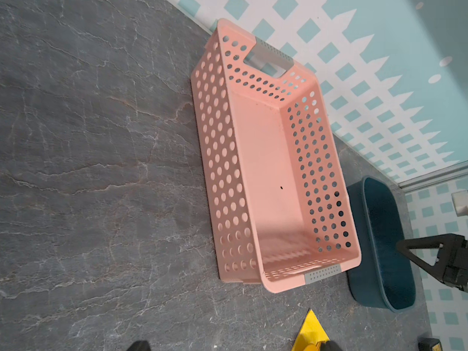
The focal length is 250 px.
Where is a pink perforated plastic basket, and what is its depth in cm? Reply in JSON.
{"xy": [285, 234], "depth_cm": 40.1}
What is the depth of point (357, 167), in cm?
64.0
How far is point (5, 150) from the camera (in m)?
0.208
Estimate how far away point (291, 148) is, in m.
0.455
